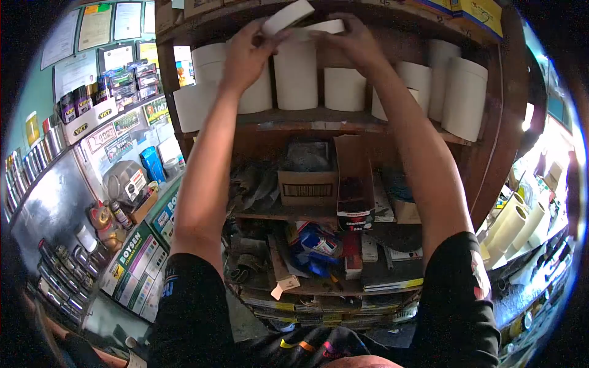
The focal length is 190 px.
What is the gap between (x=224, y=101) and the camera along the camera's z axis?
0.777 feet

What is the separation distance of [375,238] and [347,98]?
0.441m

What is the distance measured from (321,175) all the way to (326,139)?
10.8 cm

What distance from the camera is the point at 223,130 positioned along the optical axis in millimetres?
251

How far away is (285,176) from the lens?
463mm

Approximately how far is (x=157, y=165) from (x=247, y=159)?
854 millimetres

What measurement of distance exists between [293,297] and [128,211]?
2.964ft

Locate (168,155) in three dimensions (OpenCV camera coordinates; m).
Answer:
(-0.855, -0.255, 1.077)

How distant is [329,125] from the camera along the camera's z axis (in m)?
0.321

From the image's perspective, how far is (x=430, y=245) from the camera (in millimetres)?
198

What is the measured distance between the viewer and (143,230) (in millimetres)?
854

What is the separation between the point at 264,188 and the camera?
0.472 m

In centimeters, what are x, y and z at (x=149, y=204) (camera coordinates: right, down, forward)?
(-82.2, 6.5, 85.1)

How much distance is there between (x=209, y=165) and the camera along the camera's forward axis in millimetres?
251

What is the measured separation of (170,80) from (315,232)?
0.562 meters

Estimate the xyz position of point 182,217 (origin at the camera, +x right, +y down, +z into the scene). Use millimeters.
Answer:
(-166, 37, 248)

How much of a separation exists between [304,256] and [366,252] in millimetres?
204

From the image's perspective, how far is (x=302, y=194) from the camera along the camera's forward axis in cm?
48.4
